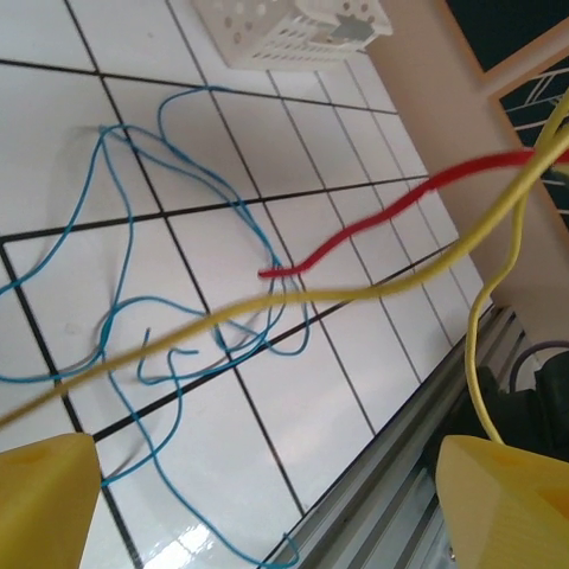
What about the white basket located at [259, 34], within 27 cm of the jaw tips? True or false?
false
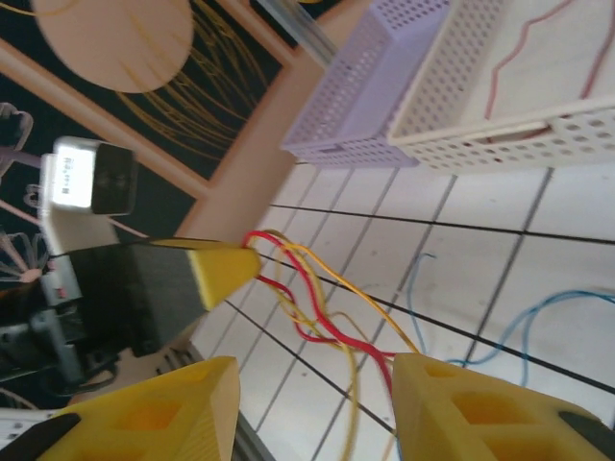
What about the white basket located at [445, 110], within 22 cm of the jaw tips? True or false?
false
